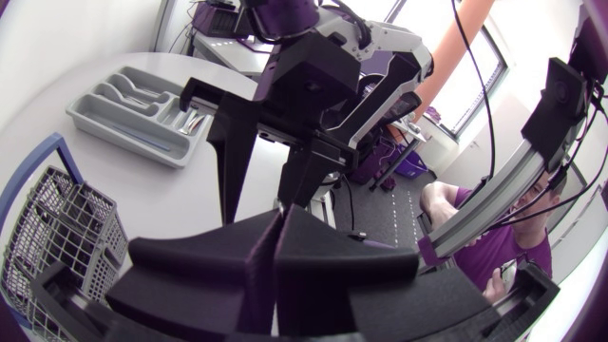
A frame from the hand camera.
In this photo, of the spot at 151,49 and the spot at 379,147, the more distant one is the spot at 379,147.
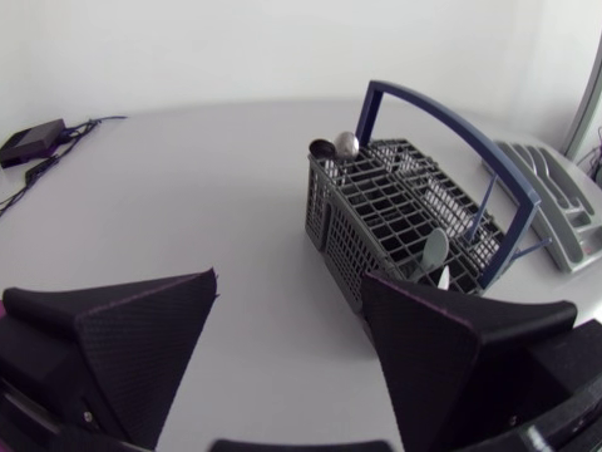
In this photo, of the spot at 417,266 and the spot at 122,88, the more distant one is the spot at 122,88.
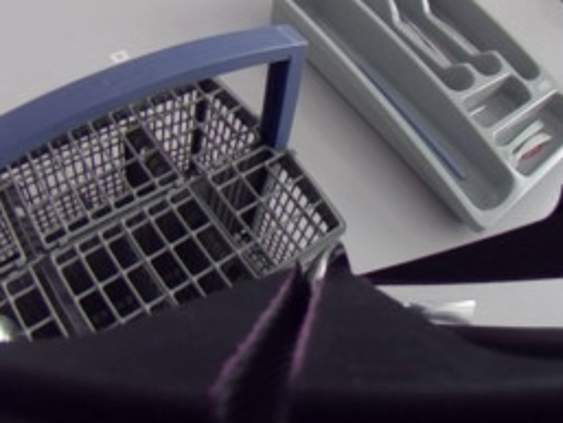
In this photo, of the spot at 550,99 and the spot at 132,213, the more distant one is the spot at 550,99.
